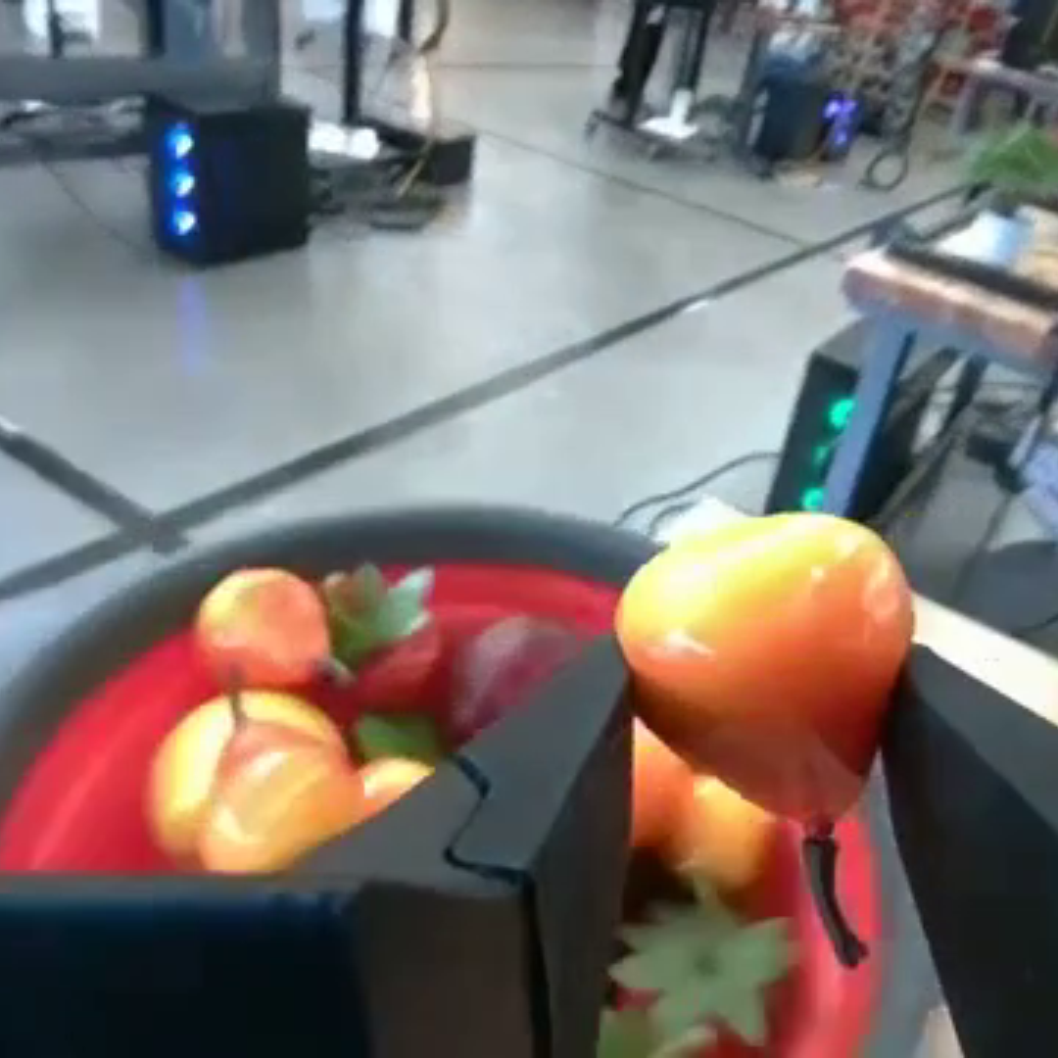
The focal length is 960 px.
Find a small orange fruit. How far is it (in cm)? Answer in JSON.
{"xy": [724, 827], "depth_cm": 22.7}
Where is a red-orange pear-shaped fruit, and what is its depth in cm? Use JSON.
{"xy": [765, 615], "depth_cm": 9.1}
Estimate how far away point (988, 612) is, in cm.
203.9
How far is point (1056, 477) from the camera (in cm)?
205.3
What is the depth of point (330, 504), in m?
2.08
